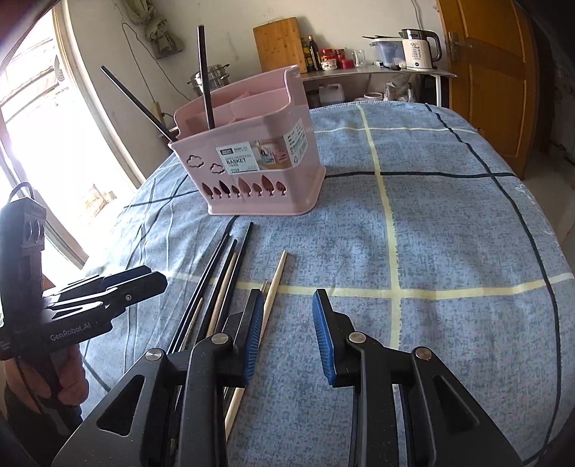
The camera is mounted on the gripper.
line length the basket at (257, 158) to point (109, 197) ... 408.2 cm
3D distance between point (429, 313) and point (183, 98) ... 193.8 cm
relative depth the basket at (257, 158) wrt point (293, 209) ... -3.6 cm
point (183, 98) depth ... 135.3 cm
